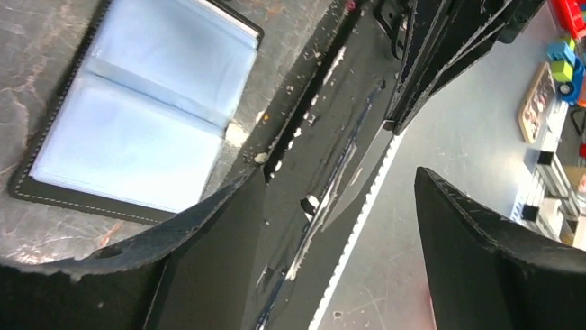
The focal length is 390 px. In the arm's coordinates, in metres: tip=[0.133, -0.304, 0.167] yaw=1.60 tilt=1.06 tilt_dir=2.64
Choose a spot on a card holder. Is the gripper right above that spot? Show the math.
Card holder: at (126, 142)
Going straight down, the gripper lands at: (188, 146)
Offset right in the picture ≈ -0.038 m
Offset up in the picture ≈ 0.005 m
Picture right, in the arm's axes = (cos(yaw), sin(yaw)) = (cos(1.60), sin(1.60)) = (-0.029, 1.000)
Picture up, in the arm's axes = (-sin(yaw), cos(yaw)) = (-1.000, -0.029)
Move = offset right * picture right + offset up * picture up = -0.038 * (-0.029, 1.000) + 0.005 * (-1.000, -0.029) = (-0.004, -0.038) m
Target = tip + move = (0.133, -0.304) + (-0.004, -0.038) = (0.129, -0.342) m
Distance to move = sqrt((-0.004)^2 + (-0.038)^2) = 0.038 m
Lined up (within 0.02 m)? 0.038 >= 0.02, so no
